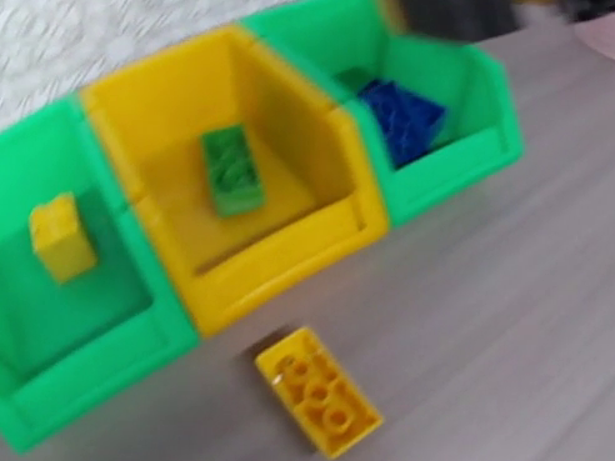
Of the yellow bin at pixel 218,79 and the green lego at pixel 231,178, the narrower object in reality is the green lego.
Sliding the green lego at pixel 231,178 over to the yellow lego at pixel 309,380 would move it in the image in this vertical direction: down.
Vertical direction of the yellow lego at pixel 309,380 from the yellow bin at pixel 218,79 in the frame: down
